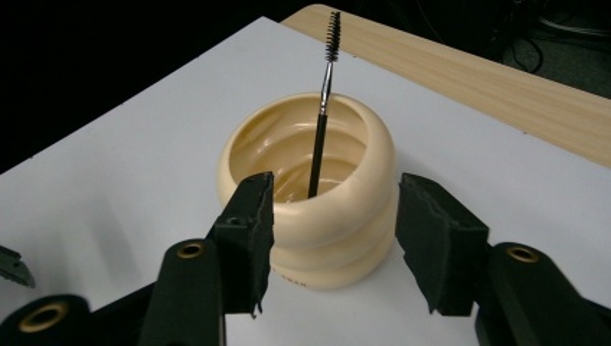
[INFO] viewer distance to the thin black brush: 0.181 m
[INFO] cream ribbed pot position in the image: (310, 209)
